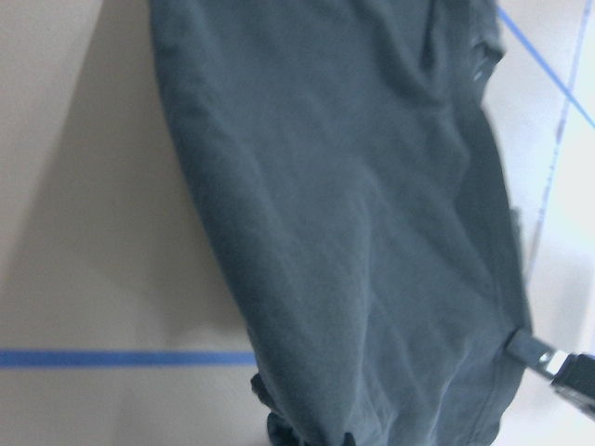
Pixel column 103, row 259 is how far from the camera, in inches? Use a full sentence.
The range from the camera to pixel column 103, row 259 is 9.1 in.
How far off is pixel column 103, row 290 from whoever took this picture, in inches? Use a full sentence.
The range from the camera to pixel column 103, row 290 is 9.2 in.
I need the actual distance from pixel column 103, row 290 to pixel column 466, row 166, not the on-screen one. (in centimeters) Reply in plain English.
Straight-line distance, pixel column 103, row 290 to pixel column 466, row 166: 29.7 cm.
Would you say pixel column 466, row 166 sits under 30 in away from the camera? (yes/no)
yes
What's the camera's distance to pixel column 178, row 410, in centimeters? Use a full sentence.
From the lens, pixel column 178, row 410 is about 26.6 cm away.
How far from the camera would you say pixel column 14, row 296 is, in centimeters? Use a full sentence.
The camera is separated from pixel column 14, row 296 by 20.8 cm.
